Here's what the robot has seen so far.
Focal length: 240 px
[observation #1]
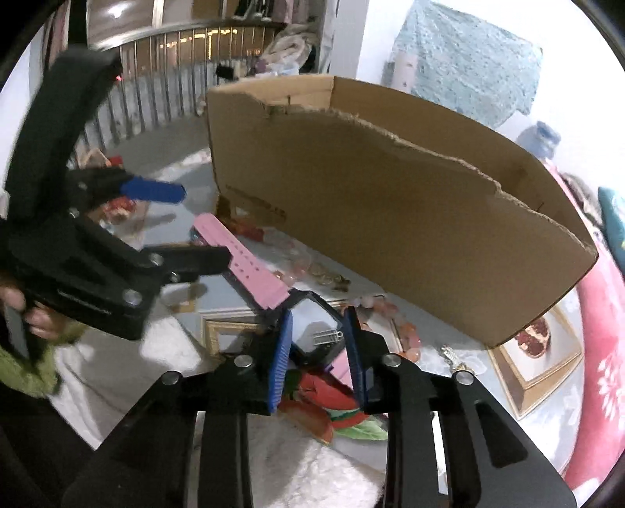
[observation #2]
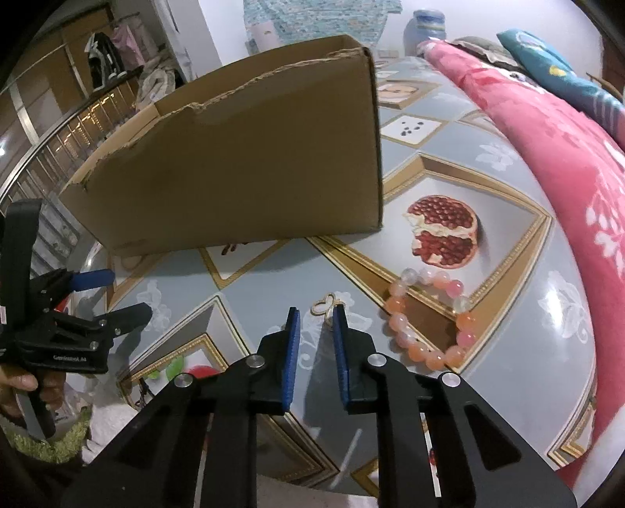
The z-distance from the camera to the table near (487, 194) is 5.4 in.
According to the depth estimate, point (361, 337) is 3.8 in from the camera.
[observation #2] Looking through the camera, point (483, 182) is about 5.7 in away.
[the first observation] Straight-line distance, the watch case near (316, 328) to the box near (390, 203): 3.3 in.
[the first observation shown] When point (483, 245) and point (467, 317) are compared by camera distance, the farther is point (467, 317).
